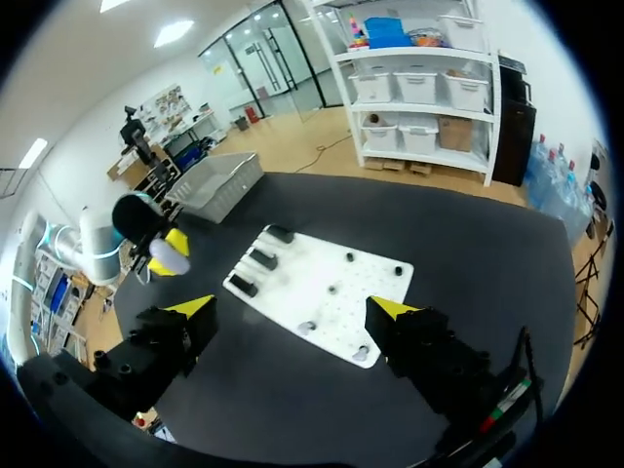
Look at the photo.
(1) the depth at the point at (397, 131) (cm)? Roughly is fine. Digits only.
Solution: 134
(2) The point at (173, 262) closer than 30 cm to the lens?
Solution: yes
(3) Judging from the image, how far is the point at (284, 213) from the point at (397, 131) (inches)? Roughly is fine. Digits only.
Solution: 55
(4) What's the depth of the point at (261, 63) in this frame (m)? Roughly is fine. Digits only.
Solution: 3.02
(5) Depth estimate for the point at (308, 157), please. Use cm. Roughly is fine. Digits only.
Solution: 220
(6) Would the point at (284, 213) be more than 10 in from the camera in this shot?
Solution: yes
